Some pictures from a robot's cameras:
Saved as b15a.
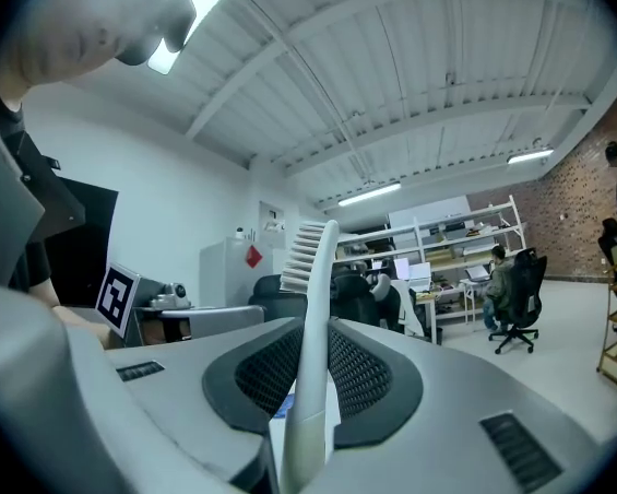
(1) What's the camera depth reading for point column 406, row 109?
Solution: 6.9 feet
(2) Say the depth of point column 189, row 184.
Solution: 6.6 feet
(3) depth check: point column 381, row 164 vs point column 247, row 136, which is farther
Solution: Point column 381, row 164
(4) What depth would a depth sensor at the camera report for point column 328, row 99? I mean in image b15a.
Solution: 6.4 feet
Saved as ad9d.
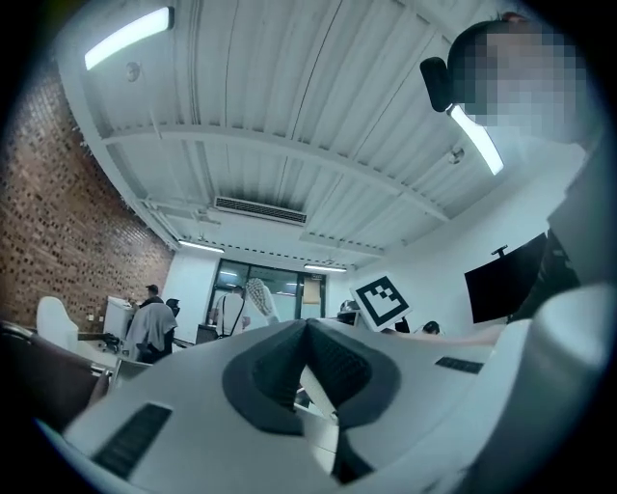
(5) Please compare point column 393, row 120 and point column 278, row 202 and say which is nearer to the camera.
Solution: Point column 393, row 120
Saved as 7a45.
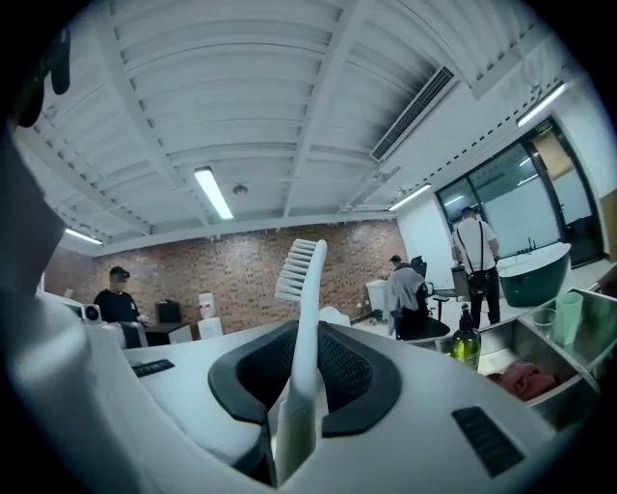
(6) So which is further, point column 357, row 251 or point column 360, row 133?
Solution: Point column 357, row 251
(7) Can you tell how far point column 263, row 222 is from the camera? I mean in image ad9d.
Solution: 11.1 feet
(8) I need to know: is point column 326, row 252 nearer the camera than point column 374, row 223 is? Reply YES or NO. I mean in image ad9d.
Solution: NO
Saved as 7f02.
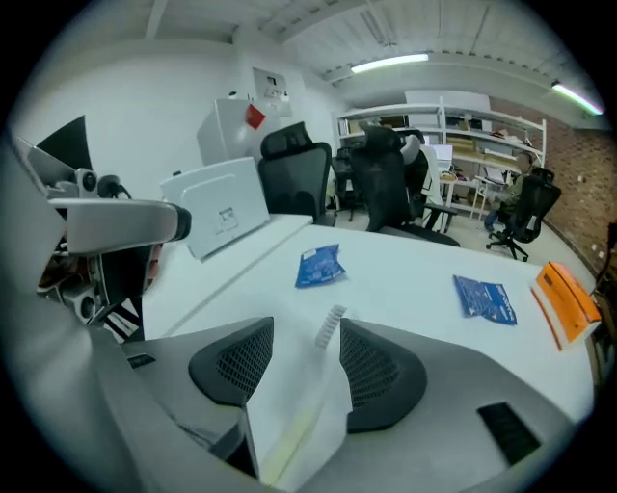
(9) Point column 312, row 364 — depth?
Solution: 0.6 feet
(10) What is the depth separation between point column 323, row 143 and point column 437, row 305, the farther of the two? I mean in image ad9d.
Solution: 2.5 feet
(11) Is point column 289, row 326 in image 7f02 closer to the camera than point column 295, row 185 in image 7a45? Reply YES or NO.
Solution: YES
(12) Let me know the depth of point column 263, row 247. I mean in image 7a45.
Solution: 14.6 feet
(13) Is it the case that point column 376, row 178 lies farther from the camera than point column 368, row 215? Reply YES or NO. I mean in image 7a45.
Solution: NO
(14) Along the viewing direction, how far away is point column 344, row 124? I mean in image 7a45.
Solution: 7.1 feet
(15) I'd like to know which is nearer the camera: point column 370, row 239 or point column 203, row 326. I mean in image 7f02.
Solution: Point column 203, row 326
